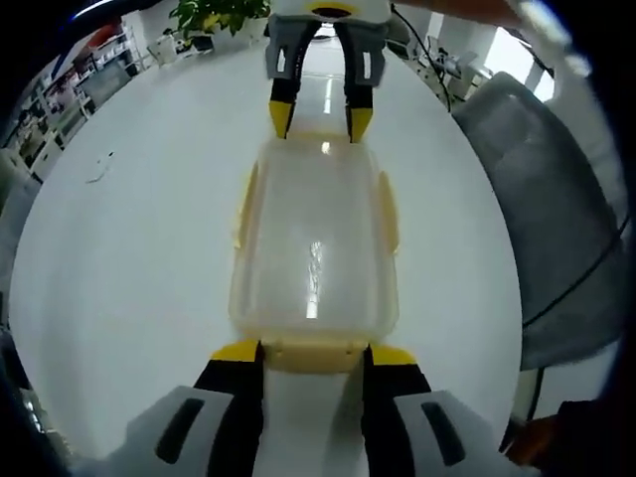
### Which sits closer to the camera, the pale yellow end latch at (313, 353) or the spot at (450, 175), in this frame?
pale yellow end latch at (313, 353)

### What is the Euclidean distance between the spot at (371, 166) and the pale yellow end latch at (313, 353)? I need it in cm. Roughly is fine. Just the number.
17

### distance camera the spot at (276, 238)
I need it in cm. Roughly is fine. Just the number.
15

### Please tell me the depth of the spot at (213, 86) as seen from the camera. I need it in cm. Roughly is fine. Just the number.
28

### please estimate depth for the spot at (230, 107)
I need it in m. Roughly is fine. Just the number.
0.24

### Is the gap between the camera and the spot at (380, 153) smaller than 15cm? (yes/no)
no

